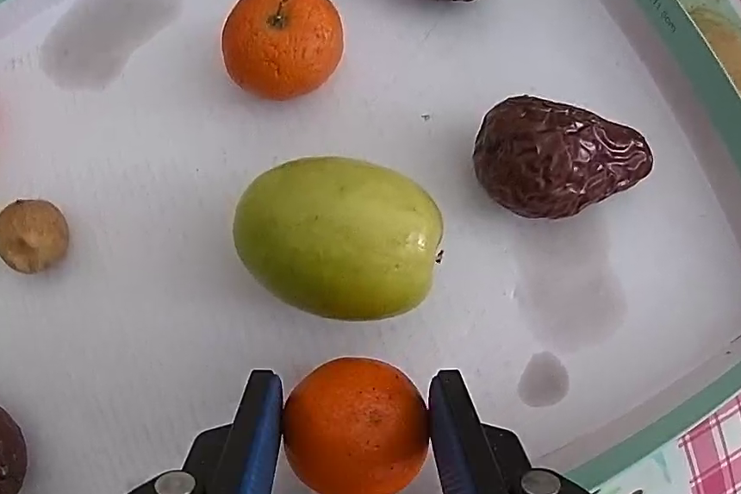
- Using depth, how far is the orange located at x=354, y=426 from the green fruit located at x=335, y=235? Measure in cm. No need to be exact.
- Around 4 centimeters.
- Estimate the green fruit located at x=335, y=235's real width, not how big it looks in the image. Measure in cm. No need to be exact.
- About 5 centimeters.
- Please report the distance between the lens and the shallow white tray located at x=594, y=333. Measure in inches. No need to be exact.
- Roughly 6 inches.
